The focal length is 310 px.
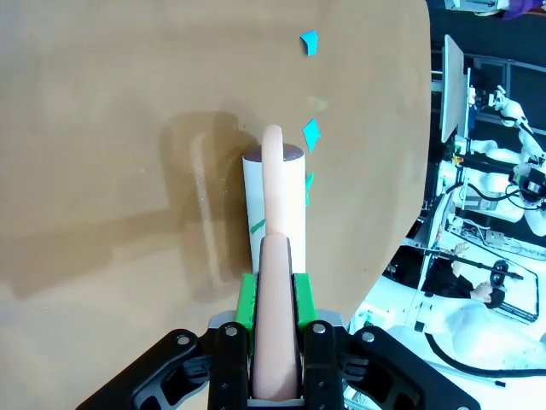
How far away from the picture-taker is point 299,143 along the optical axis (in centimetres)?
26.8

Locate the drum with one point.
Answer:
[294,213]

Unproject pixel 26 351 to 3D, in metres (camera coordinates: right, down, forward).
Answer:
(-0.128, 0.074, 0.111)

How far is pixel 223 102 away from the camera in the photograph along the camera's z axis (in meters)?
0.189

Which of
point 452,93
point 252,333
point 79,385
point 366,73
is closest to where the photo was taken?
point 252,333

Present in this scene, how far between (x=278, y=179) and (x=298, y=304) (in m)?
0.063

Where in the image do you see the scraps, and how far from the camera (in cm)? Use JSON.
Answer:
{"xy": [310, 133], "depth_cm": 27.9}

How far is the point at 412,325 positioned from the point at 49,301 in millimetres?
834

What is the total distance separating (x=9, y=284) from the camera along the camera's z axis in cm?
10.4

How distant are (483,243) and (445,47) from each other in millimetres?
3707

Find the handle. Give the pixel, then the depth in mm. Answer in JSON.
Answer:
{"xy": [278, 342], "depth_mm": 99}

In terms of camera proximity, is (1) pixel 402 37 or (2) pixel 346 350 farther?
(1) pixel 402 37

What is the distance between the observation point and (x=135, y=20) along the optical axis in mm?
127

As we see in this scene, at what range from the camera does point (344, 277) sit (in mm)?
430

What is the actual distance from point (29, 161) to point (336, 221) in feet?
1.052

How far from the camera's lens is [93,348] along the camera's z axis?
146mm

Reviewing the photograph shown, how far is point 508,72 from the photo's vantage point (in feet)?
10.026

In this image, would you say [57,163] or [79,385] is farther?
[79,385]

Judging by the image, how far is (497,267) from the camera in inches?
59.01

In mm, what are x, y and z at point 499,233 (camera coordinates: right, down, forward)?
(3536, 373, 3909)
